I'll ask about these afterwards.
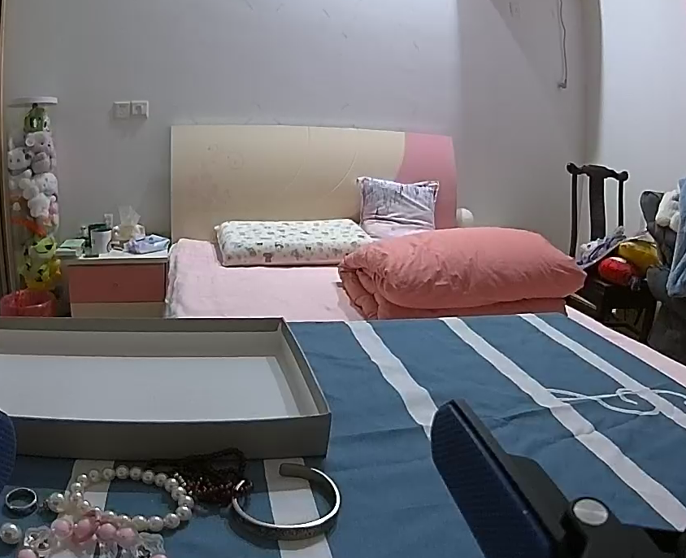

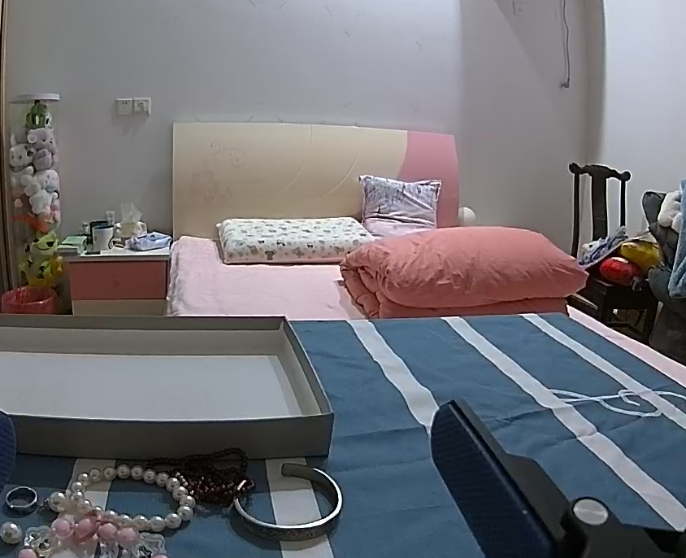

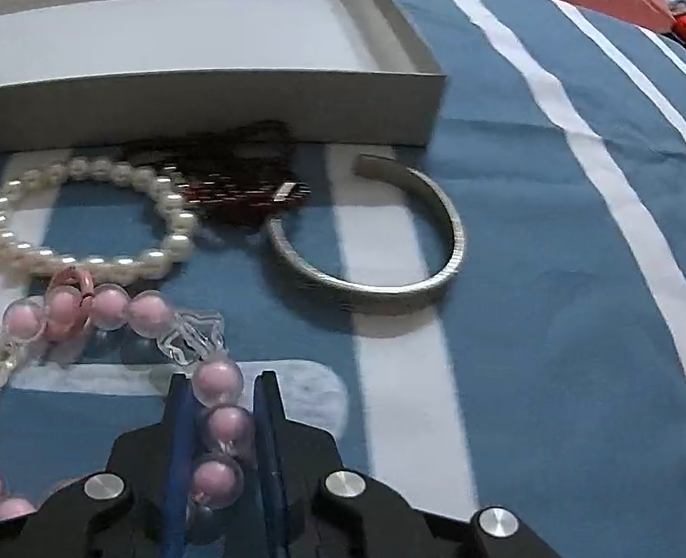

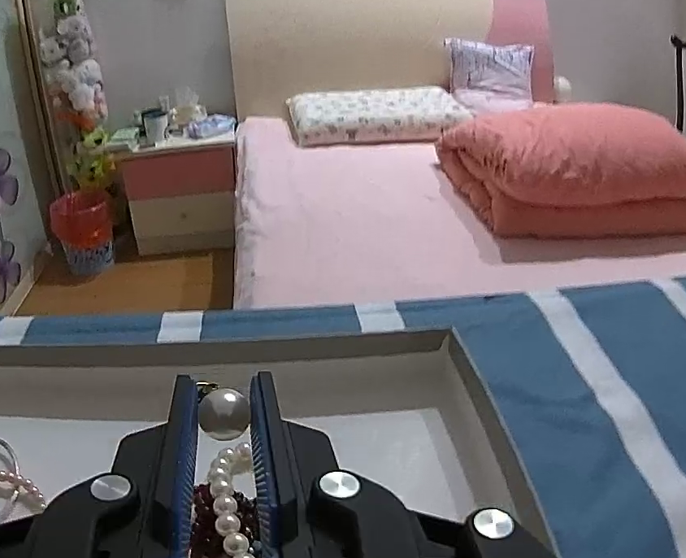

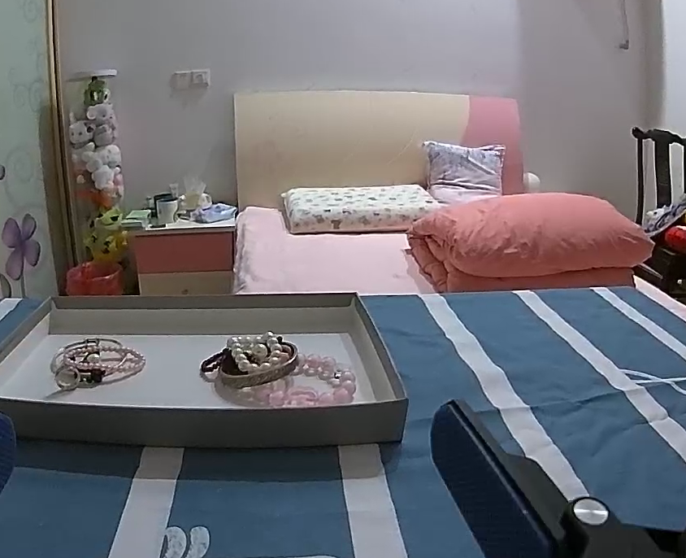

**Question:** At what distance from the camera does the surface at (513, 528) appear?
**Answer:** about 0.08 m

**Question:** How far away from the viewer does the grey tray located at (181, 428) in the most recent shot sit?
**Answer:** about 0.30 m

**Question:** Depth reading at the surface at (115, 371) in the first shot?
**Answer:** about 0.43 m

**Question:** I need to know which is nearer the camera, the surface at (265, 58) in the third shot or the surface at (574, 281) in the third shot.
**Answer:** the surface at (574, 281) in the third shot

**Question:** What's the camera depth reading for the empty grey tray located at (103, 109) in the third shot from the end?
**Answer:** about 0.16 m

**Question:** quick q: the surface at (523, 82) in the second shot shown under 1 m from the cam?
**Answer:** nope

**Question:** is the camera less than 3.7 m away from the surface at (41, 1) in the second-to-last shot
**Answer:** yep

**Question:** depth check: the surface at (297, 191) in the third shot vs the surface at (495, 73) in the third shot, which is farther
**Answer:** the surface at (495, 73) in the third shot

